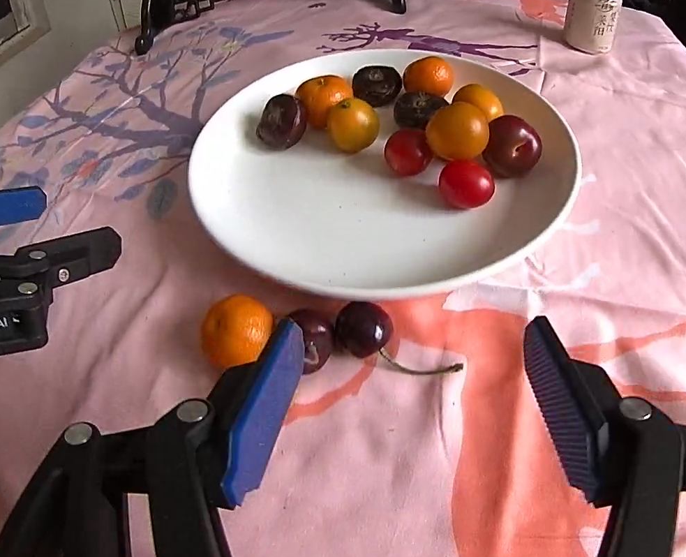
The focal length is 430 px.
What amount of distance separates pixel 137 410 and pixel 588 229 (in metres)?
0.28

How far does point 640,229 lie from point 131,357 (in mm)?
317

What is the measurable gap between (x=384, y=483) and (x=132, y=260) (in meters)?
0.20

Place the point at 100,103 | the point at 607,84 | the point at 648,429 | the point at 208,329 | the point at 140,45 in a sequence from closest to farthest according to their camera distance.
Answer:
the point at 648,429, the point at 208,329, the point at 607,84, the point at 100,103, the point at 140,45

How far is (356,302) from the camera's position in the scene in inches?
7.90

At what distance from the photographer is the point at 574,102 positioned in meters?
0.31

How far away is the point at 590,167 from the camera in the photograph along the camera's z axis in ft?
0.87

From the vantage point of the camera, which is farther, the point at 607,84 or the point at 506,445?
the point at 607,84

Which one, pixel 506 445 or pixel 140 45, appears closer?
pixel 506 445

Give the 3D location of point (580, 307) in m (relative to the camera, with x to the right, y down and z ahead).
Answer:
(0.125, 0.019, 0.203)

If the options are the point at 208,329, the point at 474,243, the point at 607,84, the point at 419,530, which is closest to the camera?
the point at 419,530

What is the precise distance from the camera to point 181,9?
0.53m

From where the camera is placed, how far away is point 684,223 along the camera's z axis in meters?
0.22

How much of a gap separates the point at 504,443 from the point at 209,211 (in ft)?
0.64

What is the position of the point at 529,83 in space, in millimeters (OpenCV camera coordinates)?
(166, -175, 333)

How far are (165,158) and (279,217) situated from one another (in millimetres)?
140

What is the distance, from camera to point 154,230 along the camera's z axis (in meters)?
0.28

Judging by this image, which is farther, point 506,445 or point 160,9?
point 160,9

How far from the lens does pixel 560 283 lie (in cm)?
21.4

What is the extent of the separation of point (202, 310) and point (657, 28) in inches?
27.32

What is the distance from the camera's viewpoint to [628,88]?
31.9cm

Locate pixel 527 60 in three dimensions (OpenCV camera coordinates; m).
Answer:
(0.185, -0.223, 0.370)

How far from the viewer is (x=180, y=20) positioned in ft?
1.77
